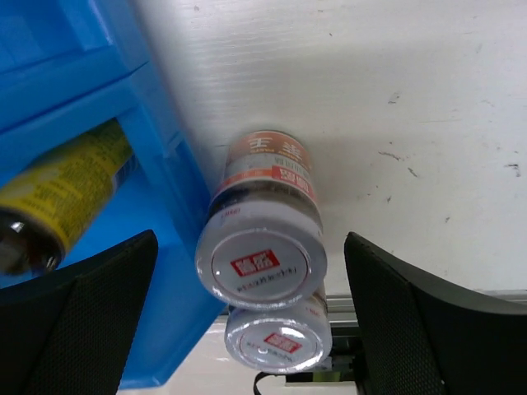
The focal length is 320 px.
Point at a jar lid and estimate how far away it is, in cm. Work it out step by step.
Location: (262, 261)
Edges: (196, 255), (325, 255)
Apparent span = 325 − 196 = 129 px
True span ≈ 5.8 cm
Distance from the camera = focal length × true span ÷ apparent span = 320 × 5.8 ÷ 129 = 14.4 cm
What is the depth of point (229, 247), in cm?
14.2
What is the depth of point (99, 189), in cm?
15.9
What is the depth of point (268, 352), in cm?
18.7
